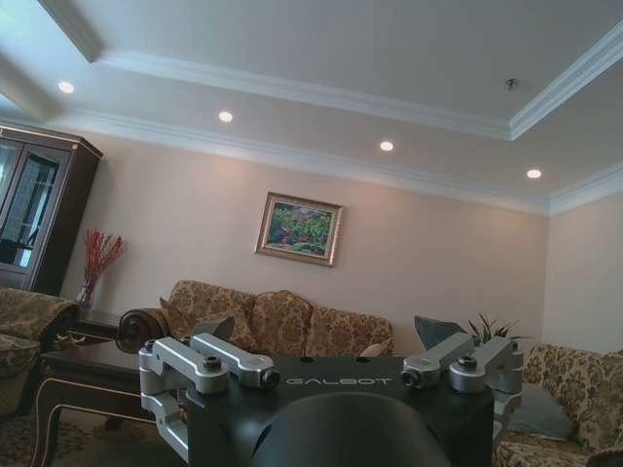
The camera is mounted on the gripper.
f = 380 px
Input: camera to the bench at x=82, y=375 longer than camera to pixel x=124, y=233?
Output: no
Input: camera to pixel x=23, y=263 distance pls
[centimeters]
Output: 339.6cm
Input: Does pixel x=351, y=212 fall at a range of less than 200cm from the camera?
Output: no
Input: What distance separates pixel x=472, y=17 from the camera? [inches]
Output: 83.4in
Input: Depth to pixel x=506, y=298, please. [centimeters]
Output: 385.0cm
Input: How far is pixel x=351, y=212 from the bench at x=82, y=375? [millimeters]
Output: 2881mm
